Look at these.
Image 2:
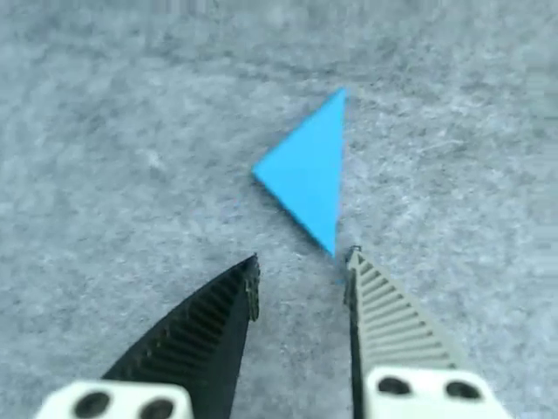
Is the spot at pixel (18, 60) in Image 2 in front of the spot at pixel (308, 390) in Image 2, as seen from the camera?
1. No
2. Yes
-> 2
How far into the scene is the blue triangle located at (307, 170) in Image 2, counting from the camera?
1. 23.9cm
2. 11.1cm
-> 2
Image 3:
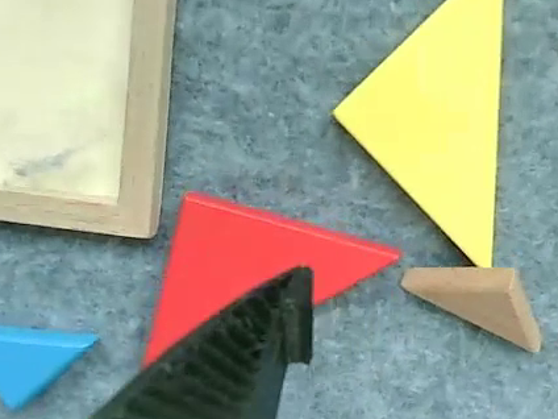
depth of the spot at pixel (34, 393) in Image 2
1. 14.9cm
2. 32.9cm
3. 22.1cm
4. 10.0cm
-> 1
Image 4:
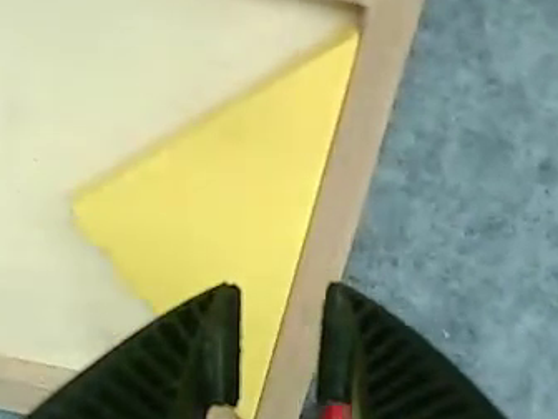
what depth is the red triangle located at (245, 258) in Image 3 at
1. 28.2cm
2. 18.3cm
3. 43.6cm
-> 2
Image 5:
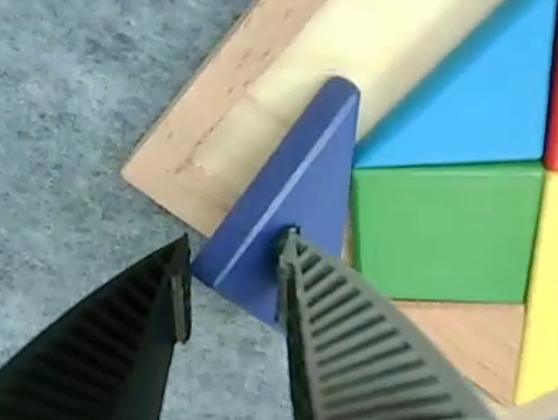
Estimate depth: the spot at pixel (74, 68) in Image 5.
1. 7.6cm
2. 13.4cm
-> 2
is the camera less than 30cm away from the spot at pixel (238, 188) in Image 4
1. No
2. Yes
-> 2
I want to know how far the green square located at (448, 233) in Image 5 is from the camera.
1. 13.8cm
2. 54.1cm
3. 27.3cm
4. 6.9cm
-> 1
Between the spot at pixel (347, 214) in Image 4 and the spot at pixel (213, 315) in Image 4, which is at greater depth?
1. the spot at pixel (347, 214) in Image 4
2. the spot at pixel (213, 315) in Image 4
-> 1
